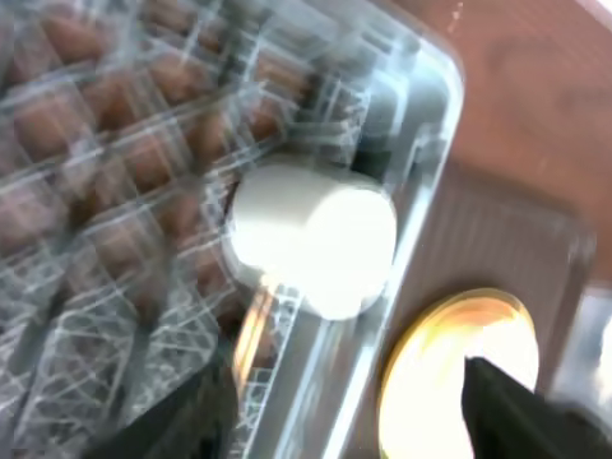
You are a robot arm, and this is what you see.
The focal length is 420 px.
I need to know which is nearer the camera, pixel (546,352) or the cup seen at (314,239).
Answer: The cup seen at (314,239) is closer.
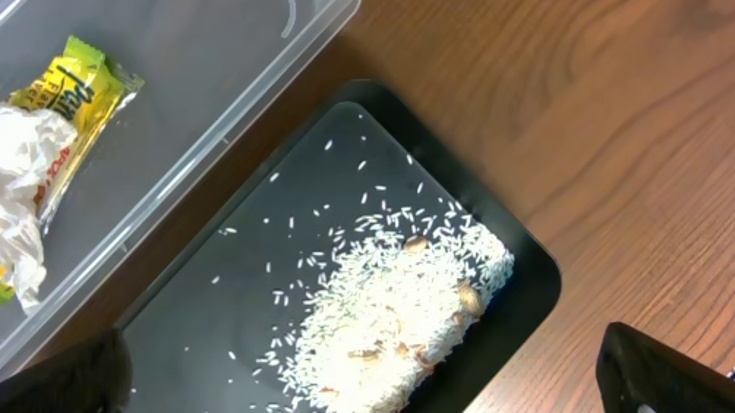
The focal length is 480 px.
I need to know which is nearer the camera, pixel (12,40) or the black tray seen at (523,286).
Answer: Pixel (12,40) is closer.
